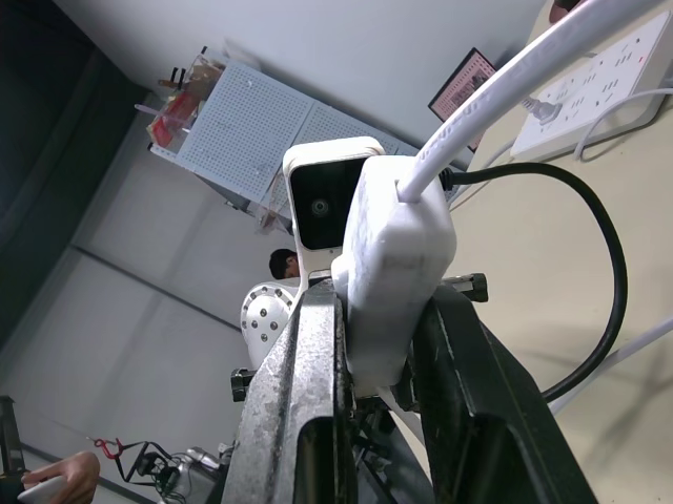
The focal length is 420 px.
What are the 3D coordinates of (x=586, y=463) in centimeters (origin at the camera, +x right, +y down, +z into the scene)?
(14.1, 11.7, 22.6)

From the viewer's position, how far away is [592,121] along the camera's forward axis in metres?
0.374

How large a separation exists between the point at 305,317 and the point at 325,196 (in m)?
0.121

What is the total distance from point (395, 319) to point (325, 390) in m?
0.023

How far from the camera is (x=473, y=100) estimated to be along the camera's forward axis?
6.1 cm

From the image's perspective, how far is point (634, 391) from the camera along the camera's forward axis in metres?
0.218

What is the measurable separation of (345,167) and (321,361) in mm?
130

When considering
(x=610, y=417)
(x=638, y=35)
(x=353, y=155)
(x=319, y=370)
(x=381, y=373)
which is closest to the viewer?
(x=319, y=370)

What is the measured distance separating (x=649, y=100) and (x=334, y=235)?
305 mm

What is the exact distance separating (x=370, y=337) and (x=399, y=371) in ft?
0.054

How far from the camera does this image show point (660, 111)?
1.062ft

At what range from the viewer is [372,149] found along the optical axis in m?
0.189

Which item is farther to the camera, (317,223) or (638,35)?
(638,35)

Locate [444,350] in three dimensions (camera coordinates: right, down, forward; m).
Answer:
(0.018, 0.016, 0.067)

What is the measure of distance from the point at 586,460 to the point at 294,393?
24.1 centimetres

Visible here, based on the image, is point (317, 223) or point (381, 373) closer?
point (381, 373)

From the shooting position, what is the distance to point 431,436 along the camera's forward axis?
0.231 feet

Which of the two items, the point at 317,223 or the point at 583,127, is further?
the point at 583,127

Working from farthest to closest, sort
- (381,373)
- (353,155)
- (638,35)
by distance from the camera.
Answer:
(638,35), (353,155), (381,373)

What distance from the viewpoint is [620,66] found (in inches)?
14.63

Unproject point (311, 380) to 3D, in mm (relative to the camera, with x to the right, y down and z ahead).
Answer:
(-3, 19, 62)

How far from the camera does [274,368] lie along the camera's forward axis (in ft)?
0.217

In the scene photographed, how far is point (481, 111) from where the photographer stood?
6.0 cm
